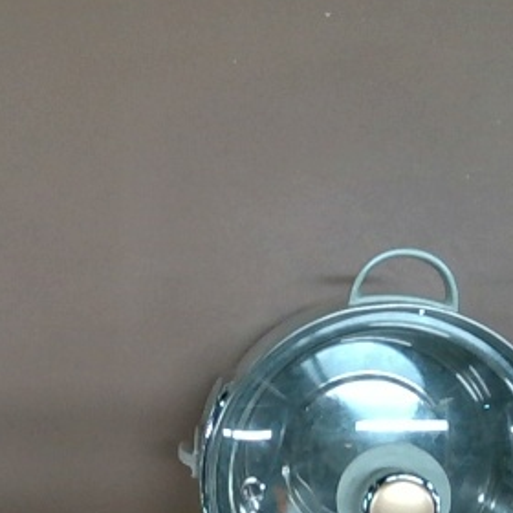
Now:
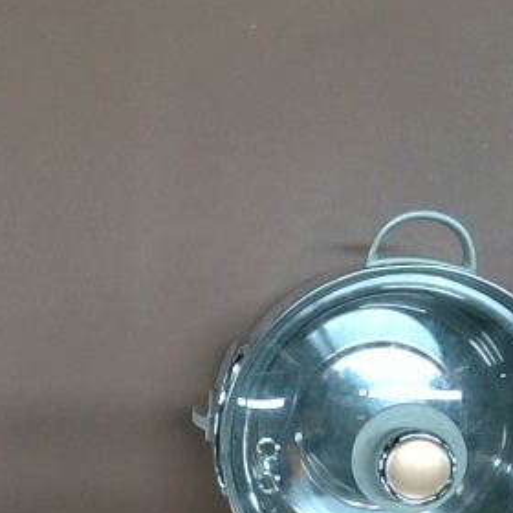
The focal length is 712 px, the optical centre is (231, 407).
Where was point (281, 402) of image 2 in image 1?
[268, 434]
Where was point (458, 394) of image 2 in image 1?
[444, 425]
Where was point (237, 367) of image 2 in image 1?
[222, 404]
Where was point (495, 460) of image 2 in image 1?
[480, 496]
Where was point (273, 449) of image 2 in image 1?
[259, 489]
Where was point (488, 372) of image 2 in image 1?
[473, 404]
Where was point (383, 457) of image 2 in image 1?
[368, 497]
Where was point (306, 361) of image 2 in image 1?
[292, 395]
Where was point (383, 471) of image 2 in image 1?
[368, 512]
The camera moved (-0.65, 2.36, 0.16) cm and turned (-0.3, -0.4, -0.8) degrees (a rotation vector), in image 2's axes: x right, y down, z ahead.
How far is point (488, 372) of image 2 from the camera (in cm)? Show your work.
Same point in image 1: (473, 404)
Lens distortion: small
Without the rotation = (473, 404) rotated by (0.3, 0.4, 0.8) degrees = (479, 404)
Disparity in y = 404 - 372 = 32 px
Pixels from centre = 404 - 407 = -3 px
Depth = (focal length · move down - pixels from centre · move ahead) / disparity = (712 · 2.36 - (-3) · 0.16) / 32 = (1680.32 - (-0.48)) / 32 = 1680.8 / 32 = 52.5 cm
